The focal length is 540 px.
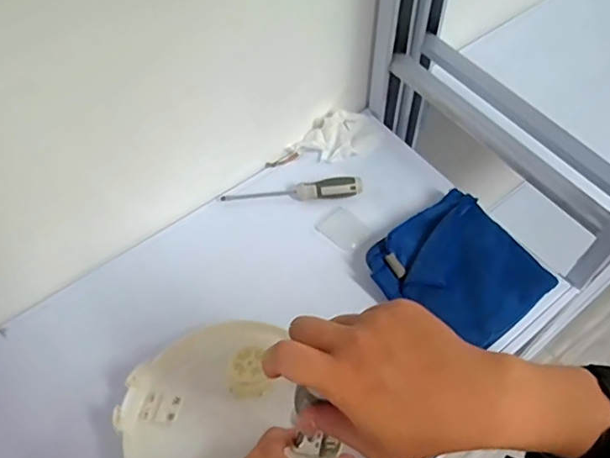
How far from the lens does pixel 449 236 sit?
0.668m

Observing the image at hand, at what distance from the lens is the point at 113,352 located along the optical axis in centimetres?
70.5

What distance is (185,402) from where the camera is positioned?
559 millimetres

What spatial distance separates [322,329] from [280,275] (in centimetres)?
40.1

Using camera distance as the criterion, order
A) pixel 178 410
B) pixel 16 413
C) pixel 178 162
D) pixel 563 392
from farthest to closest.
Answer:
pixel 178 162, pixel 16 413, pixel 178 410, pixel 563 392

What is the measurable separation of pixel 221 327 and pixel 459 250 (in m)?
0.300

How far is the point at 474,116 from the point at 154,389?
19.99 inches

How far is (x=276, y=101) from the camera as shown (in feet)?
2.546

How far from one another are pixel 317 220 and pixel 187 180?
202 millimetres

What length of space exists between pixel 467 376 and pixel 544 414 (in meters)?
0.048

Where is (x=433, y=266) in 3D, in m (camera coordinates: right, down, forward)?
(0.157, 0.046, 0.653)

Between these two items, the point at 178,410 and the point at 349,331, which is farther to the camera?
the point at 178,410

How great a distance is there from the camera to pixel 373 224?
2.398 feet

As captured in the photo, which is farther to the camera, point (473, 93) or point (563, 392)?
point (473, 93)

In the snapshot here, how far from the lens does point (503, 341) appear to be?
702 mm

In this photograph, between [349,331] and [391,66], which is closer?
[349,331]

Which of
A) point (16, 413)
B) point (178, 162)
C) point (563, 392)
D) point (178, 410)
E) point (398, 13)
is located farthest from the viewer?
point (178, 162)

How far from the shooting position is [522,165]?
66.4 centimetres

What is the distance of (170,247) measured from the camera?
74.2cm

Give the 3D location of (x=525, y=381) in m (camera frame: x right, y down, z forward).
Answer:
(0.129, 0.089, 0.306)

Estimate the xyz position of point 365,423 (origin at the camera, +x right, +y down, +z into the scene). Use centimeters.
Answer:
(3.5, 11.2, 30.7)

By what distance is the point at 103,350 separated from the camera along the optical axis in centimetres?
70.2

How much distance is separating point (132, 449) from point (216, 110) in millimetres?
453
